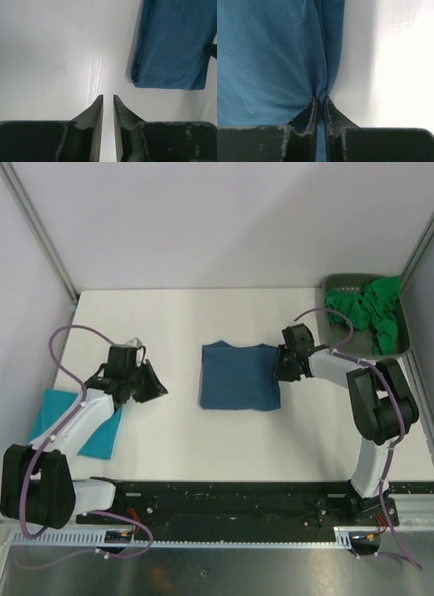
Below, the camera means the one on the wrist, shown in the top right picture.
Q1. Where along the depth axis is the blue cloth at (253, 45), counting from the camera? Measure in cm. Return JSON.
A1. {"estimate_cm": 14.0}

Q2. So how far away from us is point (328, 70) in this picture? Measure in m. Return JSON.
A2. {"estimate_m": 0.135}

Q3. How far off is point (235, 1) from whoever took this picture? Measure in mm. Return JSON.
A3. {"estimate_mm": 128}

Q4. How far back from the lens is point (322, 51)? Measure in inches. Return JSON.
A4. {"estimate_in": 5.0}

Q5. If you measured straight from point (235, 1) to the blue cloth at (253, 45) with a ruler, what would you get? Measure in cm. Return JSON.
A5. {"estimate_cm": 3.9}

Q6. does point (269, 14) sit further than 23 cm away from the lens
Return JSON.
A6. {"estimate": false}

